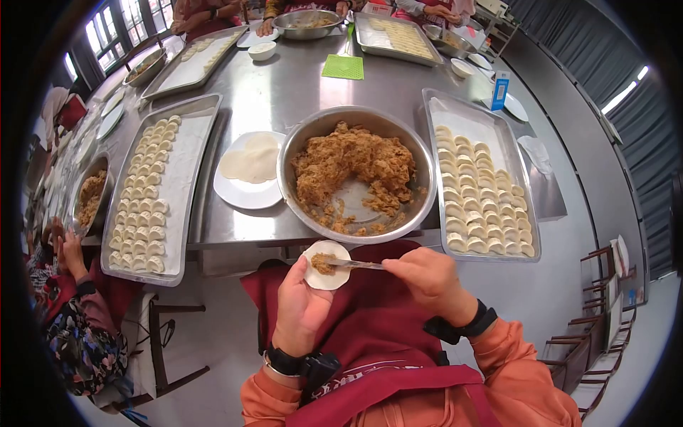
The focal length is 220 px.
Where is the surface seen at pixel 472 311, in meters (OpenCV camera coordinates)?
(0.166, 0.126, 0.257)

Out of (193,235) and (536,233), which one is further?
(536,233)

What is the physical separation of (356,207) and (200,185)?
36.2 cm

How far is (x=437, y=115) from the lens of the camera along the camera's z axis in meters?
0.537

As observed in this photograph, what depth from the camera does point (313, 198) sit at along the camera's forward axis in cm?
39.1

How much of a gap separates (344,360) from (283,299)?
0.177m

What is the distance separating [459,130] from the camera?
53.8 centimetres

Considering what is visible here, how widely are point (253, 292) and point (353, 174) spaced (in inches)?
13.11

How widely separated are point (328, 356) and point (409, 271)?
156mm

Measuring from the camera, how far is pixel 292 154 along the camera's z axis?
14.42 inches

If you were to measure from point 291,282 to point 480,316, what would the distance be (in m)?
0.270

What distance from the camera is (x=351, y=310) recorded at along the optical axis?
0.440 m

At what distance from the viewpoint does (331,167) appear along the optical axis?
383 mm

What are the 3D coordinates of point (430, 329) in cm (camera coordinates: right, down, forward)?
(11.9, 16.8, 29.8)

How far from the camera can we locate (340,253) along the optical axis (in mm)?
313

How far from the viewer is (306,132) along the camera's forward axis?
0.383m

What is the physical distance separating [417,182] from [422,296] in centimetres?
23.5

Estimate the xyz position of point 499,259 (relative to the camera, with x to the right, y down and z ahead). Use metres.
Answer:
(0.312, 0.081, 0.390)

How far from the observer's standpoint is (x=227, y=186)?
1.242 ft
